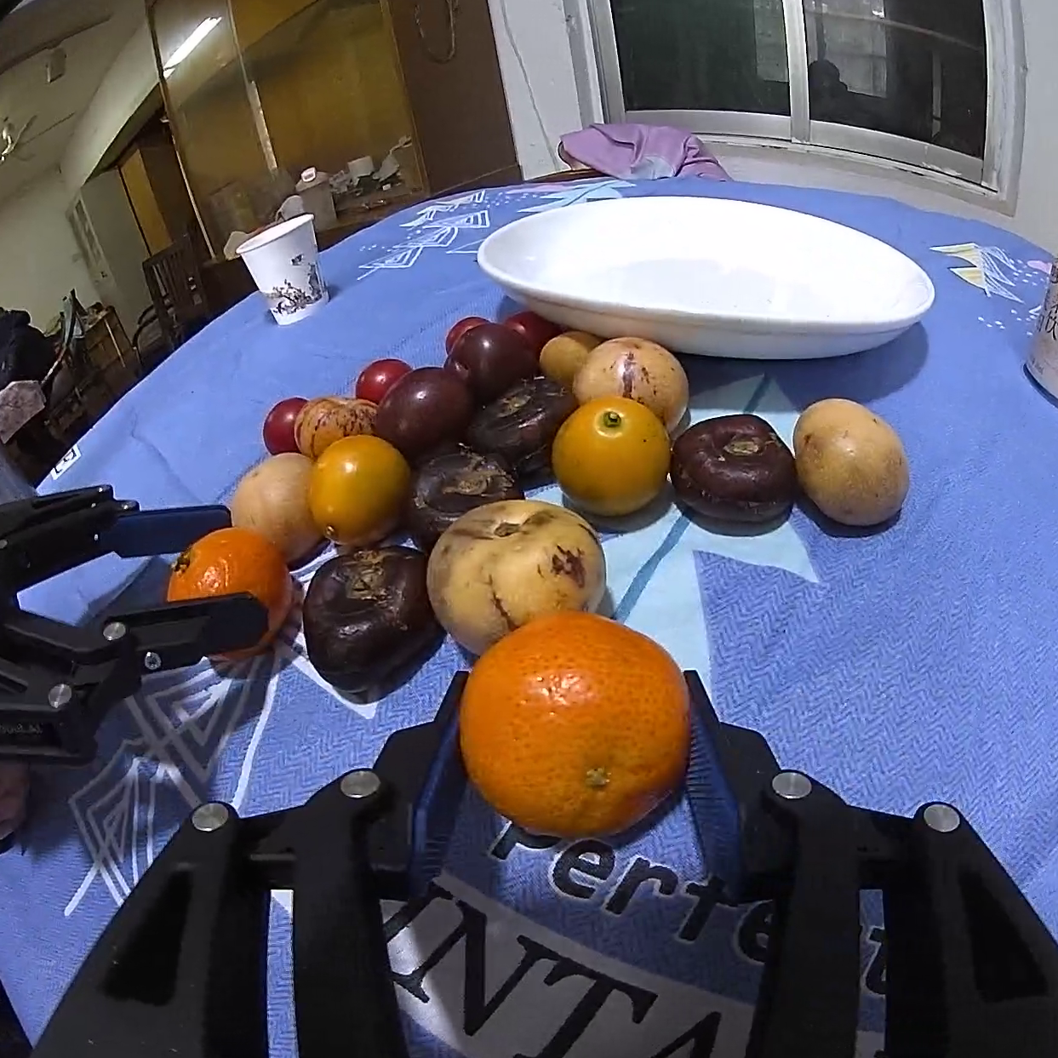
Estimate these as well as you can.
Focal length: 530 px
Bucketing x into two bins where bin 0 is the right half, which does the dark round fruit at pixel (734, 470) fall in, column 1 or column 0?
column 0
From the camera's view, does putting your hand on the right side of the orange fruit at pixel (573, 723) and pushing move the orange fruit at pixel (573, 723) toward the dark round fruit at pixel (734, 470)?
no
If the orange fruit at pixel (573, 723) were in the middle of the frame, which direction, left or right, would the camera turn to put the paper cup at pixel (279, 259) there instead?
left
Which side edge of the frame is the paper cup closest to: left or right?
left
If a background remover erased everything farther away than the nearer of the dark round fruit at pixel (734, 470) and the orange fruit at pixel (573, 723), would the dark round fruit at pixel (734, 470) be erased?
yes
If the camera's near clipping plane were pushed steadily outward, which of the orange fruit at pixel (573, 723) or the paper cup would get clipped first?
the orange fruit
